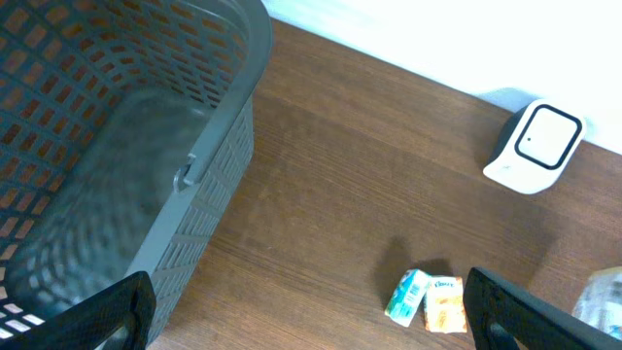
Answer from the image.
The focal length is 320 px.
* **end effector to the yellow packet at x=445, y=316 axial:** 24.6cm.
* **wrist-cam fingertip alignment to the yellow packet at x=445, y=316:** Right 19.1cm, down 30.8cm.
